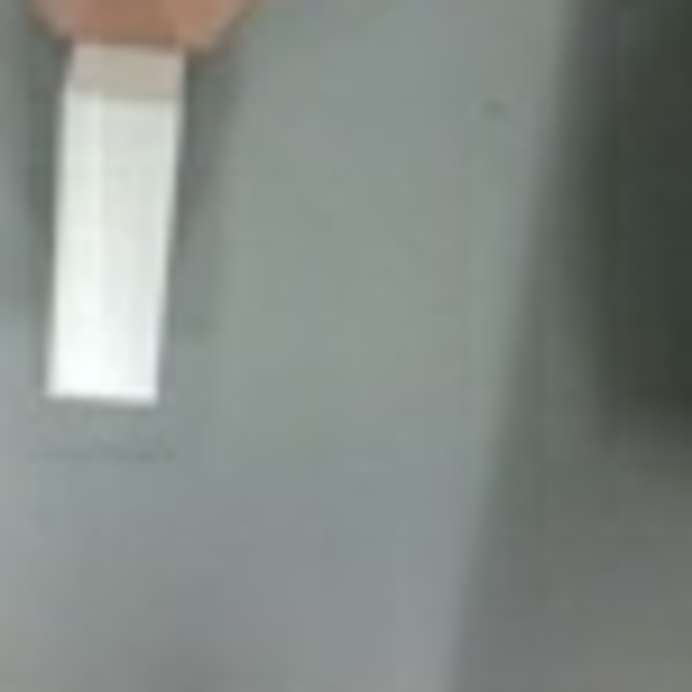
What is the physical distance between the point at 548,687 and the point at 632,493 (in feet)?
0.20

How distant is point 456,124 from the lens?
10.86 inches

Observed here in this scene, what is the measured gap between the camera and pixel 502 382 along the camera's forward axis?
1.006ft

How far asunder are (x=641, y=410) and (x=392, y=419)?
0.184ft

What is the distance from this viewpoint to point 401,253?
0.947 ft

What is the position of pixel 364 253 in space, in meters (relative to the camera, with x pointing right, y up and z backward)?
(0.004, 0.019, -0.288)

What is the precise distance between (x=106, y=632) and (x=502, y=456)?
10.2cm

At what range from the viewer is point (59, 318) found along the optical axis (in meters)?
0.24

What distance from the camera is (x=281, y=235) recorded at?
0.934 ft

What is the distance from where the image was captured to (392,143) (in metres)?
0.28

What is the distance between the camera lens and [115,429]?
0.30m

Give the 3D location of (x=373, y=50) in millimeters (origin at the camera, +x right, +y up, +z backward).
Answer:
(5, 57, -267)

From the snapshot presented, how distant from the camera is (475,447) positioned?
31.4 cm

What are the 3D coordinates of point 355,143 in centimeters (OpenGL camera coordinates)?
(0.2, 4.0, -27.6)

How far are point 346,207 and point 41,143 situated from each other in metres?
0.06

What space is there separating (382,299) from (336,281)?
0.036 ft

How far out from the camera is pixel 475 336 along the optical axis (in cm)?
30.0

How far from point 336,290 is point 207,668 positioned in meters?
0.11
